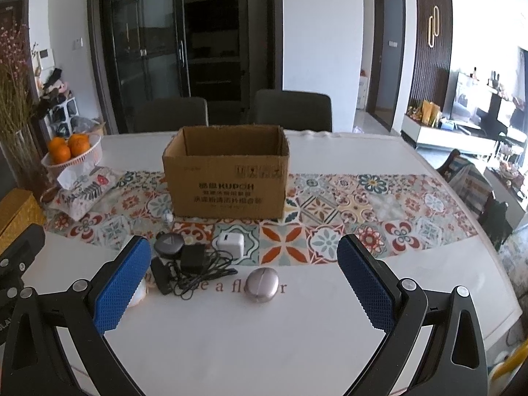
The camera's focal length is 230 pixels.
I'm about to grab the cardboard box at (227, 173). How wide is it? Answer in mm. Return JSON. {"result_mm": 228}
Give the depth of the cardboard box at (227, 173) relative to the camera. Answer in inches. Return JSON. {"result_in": 15.8}
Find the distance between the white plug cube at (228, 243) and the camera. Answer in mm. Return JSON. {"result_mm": 366}
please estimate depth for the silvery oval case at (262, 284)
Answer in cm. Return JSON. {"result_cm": 31.3}
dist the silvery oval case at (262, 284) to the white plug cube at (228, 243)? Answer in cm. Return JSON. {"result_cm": 9.2}
